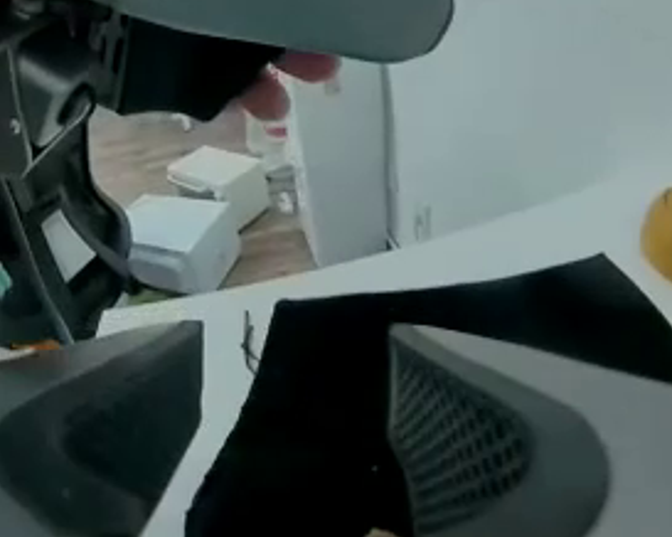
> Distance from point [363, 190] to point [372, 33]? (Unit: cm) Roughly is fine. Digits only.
122
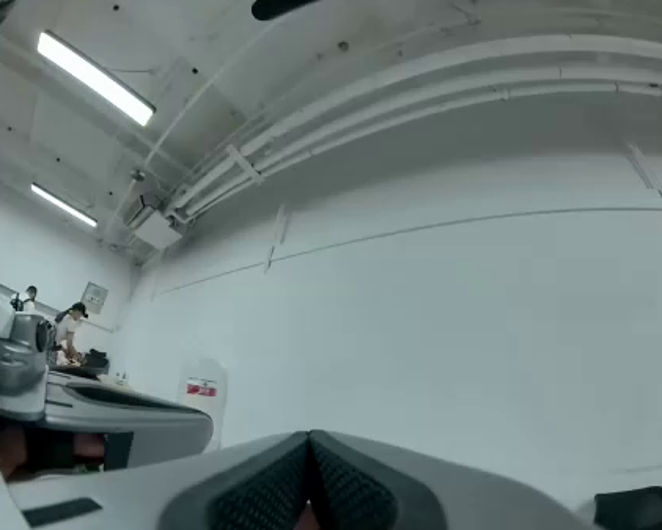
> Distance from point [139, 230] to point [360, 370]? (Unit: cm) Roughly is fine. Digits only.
357
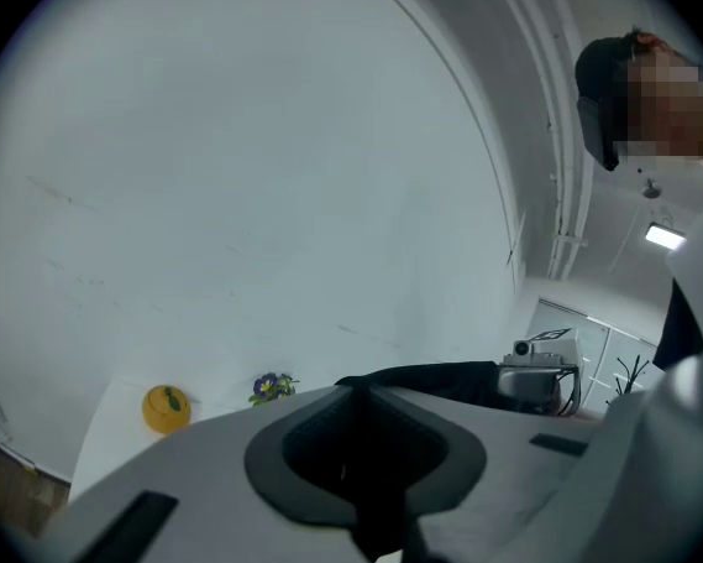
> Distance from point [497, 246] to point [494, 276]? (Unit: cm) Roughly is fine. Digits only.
23
